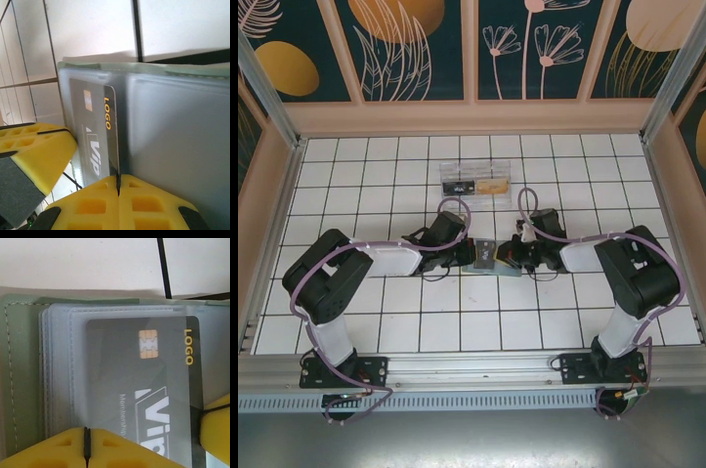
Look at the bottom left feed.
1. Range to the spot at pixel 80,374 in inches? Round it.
4 inches
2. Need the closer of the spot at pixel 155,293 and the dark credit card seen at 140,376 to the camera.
the dark credit card seen at 140,376
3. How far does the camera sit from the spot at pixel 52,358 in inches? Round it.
3 inches
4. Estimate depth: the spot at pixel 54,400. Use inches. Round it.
4 inches
